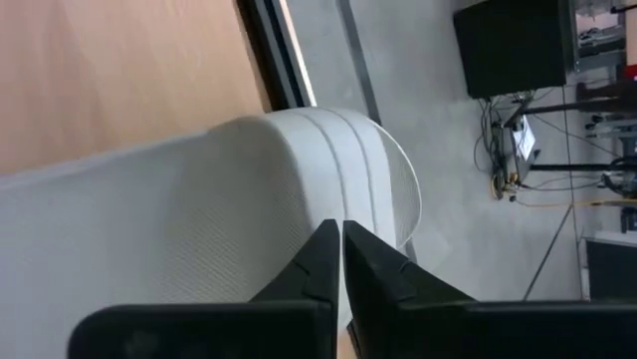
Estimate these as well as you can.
Question: What is the depth value of the spot at pixel x=581, y=276 (meters)? Round it. Leave out the unit.
Answer: 4.5

Question: Could you check if the spot at pixel x=377, y=58 is closer to the camera than 3.8m?
Answer: yep

Question: For my depth test, please say which of the spot at pixel x=517, y=281 and the spot at pixel x=605, y=55 is the farther object.
Answer: spot at pixel x=517, y=281

Question: What is the range offset of the spot at pixel x=388, y=27 behind the spot at pixel x=112, y=89 (meters)? Round it. Leave out the unit.
Answer: 1.6

Question: How far does the spot at pixel x=545, y=152 lie from the point of view of this shot (meters)? Round it. Leave out the unit.
Answer: 3.1

Question: How far off is the spot at pixel x=388, y=27 from the spot at pixel x=605, y=55 (meters)? Round it. Leave out the unit.
Answer: 1.5

